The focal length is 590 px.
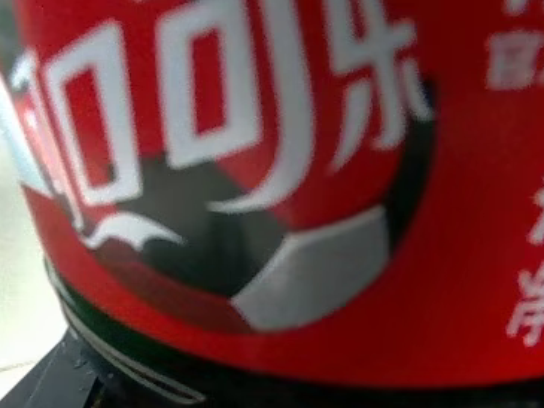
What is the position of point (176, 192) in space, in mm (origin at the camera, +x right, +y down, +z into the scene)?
(-8, -1, 47)

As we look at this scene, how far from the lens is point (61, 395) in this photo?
64 millimetres

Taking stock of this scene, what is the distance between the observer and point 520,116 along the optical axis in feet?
0.131

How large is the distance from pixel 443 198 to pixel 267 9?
18 mm

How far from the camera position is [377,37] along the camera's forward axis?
38 millimetres

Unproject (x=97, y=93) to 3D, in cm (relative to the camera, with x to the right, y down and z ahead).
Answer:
(-1.3, -0.8, 4.6)

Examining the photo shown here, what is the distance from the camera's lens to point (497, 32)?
37mm

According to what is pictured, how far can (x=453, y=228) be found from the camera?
0.144 feet

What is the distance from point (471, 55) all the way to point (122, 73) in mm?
25

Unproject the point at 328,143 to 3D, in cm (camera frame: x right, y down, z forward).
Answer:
(0.4, -0.4, 4.2)

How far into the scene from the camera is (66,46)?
0.147 ft

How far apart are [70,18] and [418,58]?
0.025m

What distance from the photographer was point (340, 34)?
0.126 feet

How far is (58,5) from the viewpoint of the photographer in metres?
0.043

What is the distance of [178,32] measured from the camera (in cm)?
4.1

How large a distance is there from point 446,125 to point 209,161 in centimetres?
1.7

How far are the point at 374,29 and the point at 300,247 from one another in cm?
1.7
